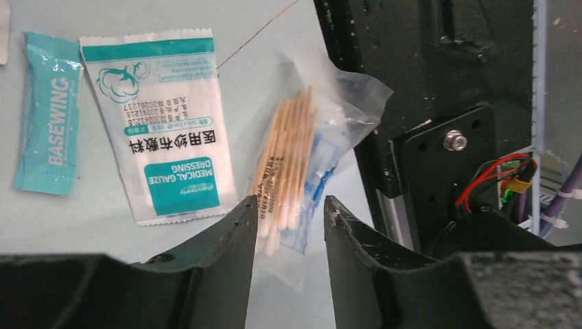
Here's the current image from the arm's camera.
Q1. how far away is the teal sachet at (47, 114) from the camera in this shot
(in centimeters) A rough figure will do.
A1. The camera is 14 centimeters from the teal sachet at (47, 114).

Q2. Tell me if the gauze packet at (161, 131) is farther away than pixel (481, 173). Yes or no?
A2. no

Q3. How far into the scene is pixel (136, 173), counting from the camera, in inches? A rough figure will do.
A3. 6 inches, roughly.

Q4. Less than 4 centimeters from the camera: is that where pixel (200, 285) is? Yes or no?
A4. no

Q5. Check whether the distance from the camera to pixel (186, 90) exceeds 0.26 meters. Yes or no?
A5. no

